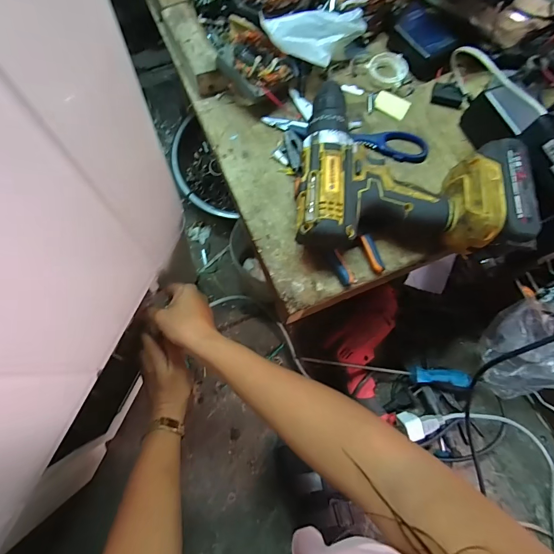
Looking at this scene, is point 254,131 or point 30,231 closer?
point 30,231

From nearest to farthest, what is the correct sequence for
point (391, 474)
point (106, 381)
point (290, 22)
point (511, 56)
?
point (391, 474)
point (290, 22)
point (511, 56)
point (106, 381)

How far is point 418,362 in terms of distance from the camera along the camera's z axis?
0.675 meters

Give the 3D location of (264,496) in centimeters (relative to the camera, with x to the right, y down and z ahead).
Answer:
(-2.6, 36.2, 62.3)

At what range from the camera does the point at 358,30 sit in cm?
41.3

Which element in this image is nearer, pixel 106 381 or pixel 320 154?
pixel 320 154

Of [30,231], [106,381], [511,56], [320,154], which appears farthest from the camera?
[106,381]

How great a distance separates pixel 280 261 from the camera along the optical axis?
379 mm

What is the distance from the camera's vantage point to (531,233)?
323mm

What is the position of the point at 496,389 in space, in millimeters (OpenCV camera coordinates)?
(356, 179, 622)

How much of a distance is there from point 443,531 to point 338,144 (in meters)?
0.320

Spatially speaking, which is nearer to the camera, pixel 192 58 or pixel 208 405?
pixel 192 58

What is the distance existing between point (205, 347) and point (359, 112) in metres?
0.346

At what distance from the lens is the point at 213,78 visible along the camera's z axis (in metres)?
0.408

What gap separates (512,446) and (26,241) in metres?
0.793

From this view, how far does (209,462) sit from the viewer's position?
0.623 meters

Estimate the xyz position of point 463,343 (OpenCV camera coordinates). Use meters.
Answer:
(0.347, 0.119, 0.700)

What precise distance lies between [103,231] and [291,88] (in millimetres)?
313

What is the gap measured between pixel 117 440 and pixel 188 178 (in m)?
0.491

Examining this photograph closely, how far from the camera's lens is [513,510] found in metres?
0.652

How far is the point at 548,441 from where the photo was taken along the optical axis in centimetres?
67.8

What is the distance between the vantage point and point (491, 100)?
386 mm

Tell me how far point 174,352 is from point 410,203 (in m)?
0.338
